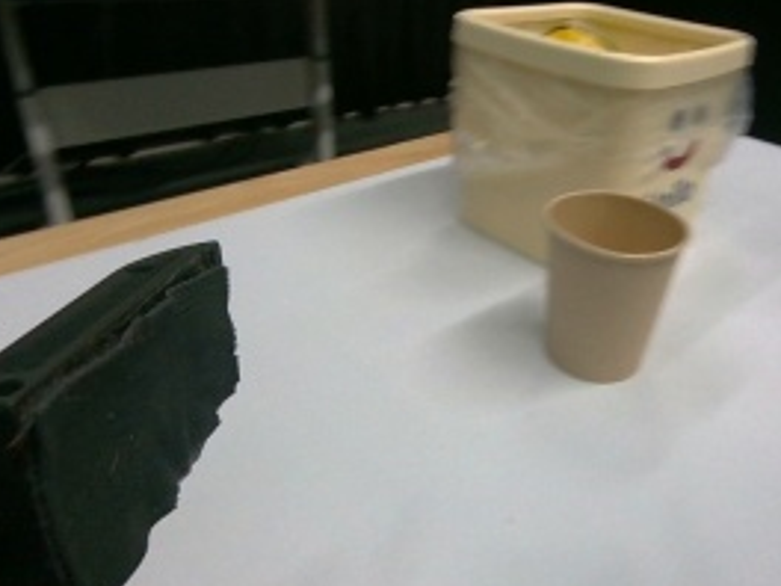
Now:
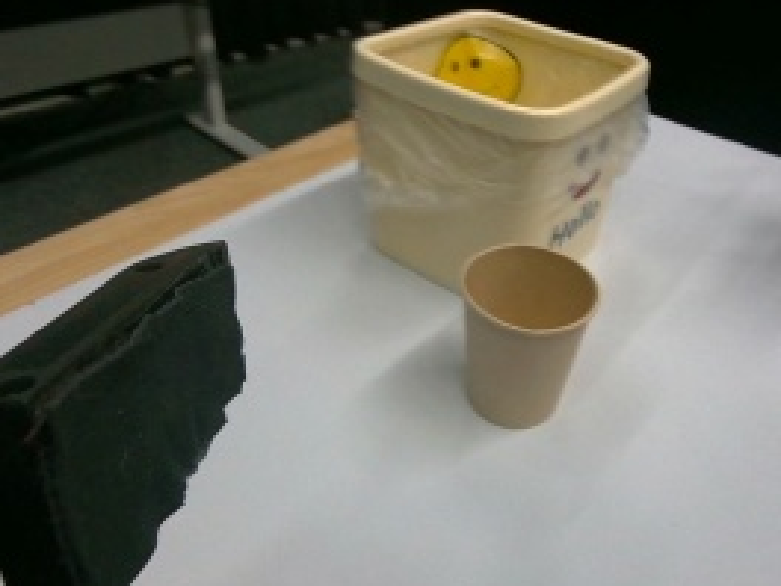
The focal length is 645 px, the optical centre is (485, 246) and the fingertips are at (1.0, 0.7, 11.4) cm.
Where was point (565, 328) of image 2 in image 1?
[653, 256]
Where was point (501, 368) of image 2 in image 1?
[582, 304]
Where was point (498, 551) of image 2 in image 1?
[566, 488]
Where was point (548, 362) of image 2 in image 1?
[632, 297]
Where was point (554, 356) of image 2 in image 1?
[639, 290]
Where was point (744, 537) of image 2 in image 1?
out of view
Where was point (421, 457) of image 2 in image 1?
[491, 396]
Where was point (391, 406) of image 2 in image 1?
[465, 351]
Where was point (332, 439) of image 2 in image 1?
[400, 372]
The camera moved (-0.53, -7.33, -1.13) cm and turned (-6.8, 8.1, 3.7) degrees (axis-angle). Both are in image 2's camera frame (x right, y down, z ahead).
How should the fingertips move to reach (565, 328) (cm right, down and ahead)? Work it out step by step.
In image 1: (653, 256)
Lens distortion: small
With the camera's turn undone = (653, 256) rotated by (6.8, -8.1, -3.7) degrees = (557, 172)
Shift in y = 172 − 328 = -156 px
Pixels from centre = 172 − 246 = -74 px
Depth = (focal length × move down − pixels from centre × move ahead) ÷ shift = (645 × (-7.33) − (-74) × (-1.13)) ÷ (-156) = (-4727.85 − 83.62) ÷ (-156) = -4811.47 ÷ (-156) = 30.8 cm
Right of the camera = (x − centre x) × depth ÷ focal length = (565 − 485) × 30.8 ÷ 645 = 3.8 cm
Down from the camera = (y − centre y) × depth ÷ focal length = (328 − 246) × 30.8 ÷ 645 = 3.9 cm
From the fingertips = (right, down, depth) − fingertips = (3.8, 3.9, 30.8) − (1.0, 0.7, 11.4) = (2.8, 3.2, 19.4) cm
Would closing now pinch that exact spot? no
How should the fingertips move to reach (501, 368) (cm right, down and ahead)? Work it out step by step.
In image 1: (582, 304)
Lens distortion: small
With the camera's turn undone = (582, 304) rotated by (6.8, -8.1, -3.7) degrees = (491, 224)
Shift in y = 224 − 368 = -144 px
Pixels from centre = 224 − 246 = -22 px
Depth = (focal length × move down − pixels from centre × move ahead) ÷ shift = (645 × (-7.33) − (-22) × (-1.13)) ÷ (-144) = (-4727.85 − 24.86) ÷ (-144) = -4752.71 ÷ (-144) = 33.0 cm
Right of the camera = (x − centre x) × depth ÷ focal length = (501 − 485) × 33.0 ÷ 645 = 0.8 cm
Down from the camera = (y − centre y) × depth ÷ focal length = (368 − 246) × 33.0 ÷ 645 = 6.2 cm
From the fingertips = (right, down, depth) − fingertips = (0.8, 6.2, 33.0) − (1.0, 0.7, 11.4) = (-0.2, 5.5, 21.6) cm
Would closing now pinch that exact spot? no
